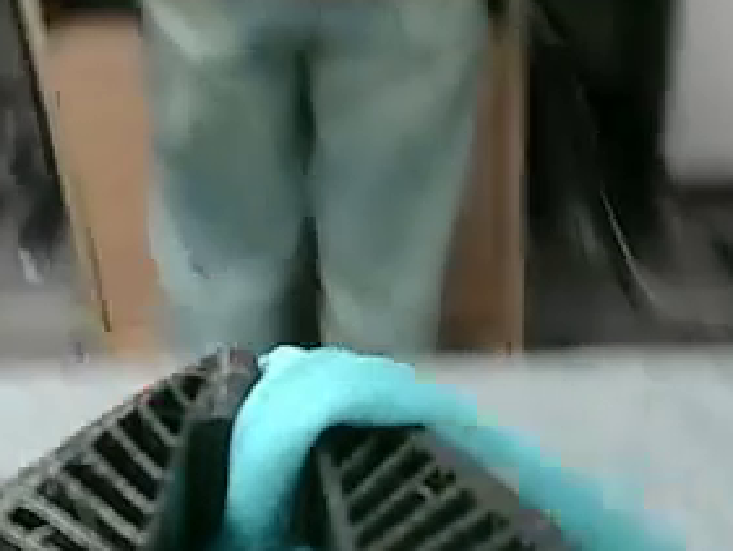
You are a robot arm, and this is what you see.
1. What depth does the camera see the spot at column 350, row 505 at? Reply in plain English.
The spot at column 350, row 505 has a depth from the camera of 0.11 m.
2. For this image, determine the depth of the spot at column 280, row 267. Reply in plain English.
The spot at column 280, row 267 sits 1.28 m from the camera.
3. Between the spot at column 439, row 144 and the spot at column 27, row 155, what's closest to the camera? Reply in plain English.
Between the spot at column 27, row 155 and the spot at column 439, row 144, the nearer to the camera turns out to be the spot at column 439, row 144.
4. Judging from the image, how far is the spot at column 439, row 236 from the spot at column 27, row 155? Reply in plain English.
The vector from the spot at column 439, row 236 to the spot at column 27, row 155 has a length of 1.36 m.
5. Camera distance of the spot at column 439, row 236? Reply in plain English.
Looking through the camera, the spot at column 439, row 236 is about 1.25 m away.
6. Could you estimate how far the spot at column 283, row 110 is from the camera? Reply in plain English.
Relative to the camera, the spot at column 283, row 110 sits at a depth of 1.15 m.
